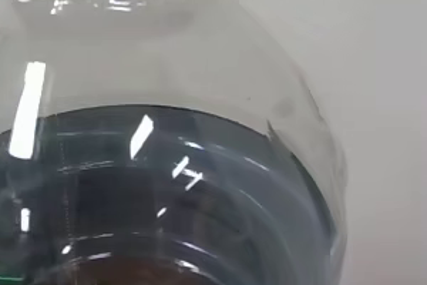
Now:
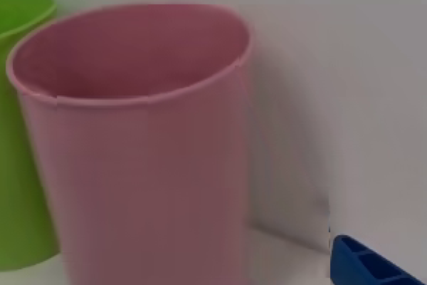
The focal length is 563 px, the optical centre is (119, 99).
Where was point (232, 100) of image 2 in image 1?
out of view
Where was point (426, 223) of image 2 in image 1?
out of view
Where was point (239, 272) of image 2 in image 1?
out of view
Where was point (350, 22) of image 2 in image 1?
out of view
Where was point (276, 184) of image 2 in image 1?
out of view
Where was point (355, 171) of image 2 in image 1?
out of view
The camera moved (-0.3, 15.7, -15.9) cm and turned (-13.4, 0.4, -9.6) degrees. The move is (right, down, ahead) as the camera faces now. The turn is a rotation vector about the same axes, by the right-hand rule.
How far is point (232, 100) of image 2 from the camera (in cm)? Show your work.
Match in image 1: out of view, so can't triangulate
Depth by eye ≈ 32.5 cm
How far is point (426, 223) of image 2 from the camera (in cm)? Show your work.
Match in image 1: out of view, so can't triangulate
Depth by eye ≈ 41.2 cm
